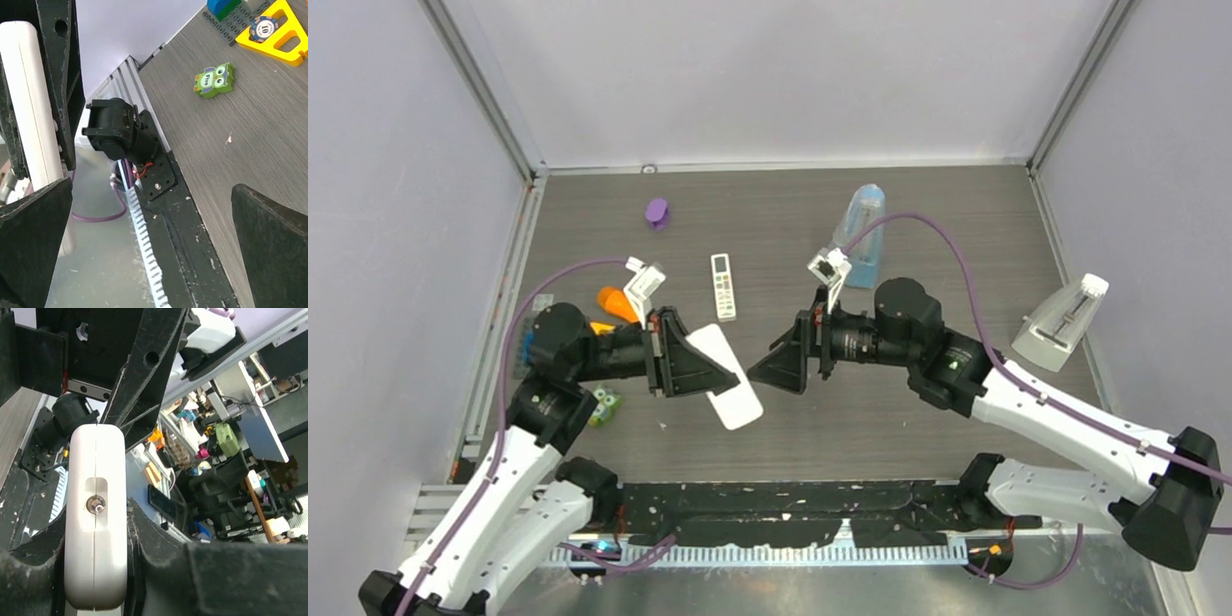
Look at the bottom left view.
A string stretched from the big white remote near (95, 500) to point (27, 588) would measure 2.7 centimetres.
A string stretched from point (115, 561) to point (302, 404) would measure 560.9 centimetres.
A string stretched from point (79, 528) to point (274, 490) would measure 326.0 centimetres.
